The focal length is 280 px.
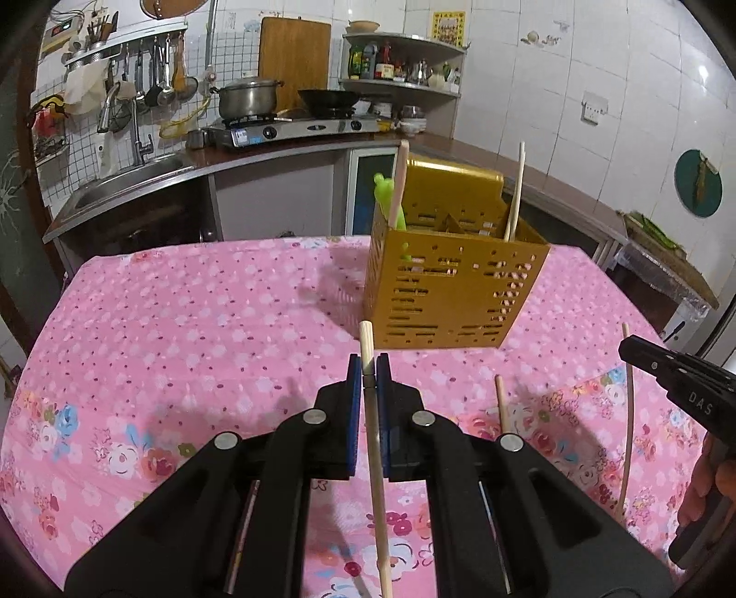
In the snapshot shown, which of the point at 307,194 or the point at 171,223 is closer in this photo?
the point at 171,223

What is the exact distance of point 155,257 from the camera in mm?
346

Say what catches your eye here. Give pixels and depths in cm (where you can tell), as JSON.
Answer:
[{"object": "yellow utensil holder", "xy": [450, 294], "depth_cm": 23.6}, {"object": "wooden chopstick", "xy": [375, 442]}, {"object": "pink-clothed counter", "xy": [184, 322], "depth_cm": 26.3}]

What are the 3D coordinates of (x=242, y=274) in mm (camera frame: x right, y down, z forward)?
(-159, -23, 336)

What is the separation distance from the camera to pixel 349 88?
1436mm

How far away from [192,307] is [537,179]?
4.422 ft

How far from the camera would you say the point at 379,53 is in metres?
1.22

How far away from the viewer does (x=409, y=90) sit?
154.8 centimetres

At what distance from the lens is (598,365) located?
0.27m

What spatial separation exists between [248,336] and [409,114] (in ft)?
5.92

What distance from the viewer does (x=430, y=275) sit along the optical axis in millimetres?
222

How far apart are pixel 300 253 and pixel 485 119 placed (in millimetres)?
1624

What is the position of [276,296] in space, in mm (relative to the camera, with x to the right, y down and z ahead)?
(-104, 4, 312)

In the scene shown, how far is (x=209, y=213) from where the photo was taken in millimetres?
855

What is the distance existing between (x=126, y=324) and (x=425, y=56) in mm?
1952

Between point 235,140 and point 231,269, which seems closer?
point 231,269

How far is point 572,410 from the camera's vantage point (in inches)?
8.86

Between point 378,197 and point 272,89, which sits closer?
point 378,197
